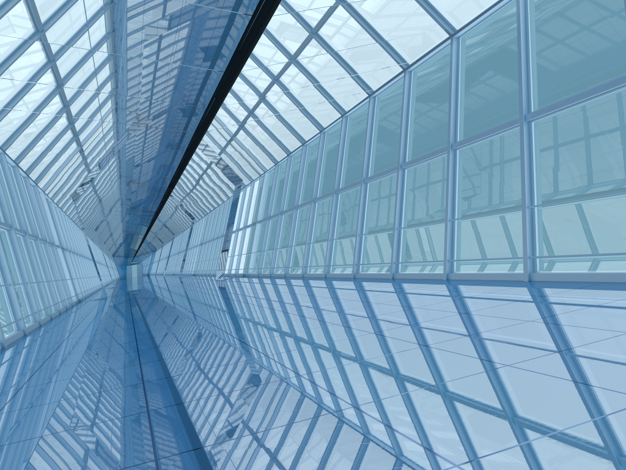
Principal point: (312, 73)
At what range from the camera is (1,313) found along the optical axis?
17.0 meters

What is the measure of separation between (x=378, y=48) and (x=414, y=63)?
2669 mm

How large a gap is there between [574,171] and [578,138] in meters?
3.44

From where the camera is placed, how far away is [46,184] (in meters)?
19.4

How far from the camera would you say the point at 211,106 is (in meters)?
10.1

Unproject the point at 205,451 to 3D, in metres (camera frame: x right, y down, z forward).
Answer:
(-0.50, 1.76, 2.41)

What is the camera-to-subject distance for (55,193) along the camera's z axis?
70.8ft

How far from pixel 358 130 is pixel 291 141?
21.8m

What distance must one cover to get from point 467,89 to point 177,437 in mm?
46894

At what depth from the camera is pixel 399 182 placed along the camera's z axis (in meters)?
11.3

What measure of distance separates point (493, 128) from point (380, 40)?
2.39 meters

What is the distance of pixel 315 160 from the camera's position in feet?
120

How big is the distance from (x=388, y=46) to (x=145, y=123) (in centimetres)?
540

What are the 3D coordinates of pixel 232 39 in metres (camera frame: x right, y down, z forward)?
(-1.07, -0.45, 6.91)

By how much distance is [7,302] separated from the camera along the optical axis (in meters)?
32.9

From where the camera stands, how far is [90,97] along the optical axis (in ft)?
31.3

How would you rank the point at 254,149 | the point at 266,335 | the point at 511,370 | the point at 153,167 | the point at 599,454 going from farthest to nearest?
the point at 254,149
the point at 153,167
the point at 266,335
the point at 511,370
the point at 599,454

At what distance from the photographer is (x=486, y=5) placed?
30.1 feet

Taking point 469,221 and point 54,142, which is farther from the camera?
point 469,221

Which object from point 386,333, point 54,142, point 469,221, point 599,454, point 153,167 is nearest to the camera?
point 599,454

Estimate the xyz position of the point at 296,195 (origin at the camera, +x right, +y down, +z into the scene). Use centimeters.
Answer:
(-58, 439, 1864)

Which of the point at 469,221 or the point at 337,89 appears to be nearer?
the point at 337,89
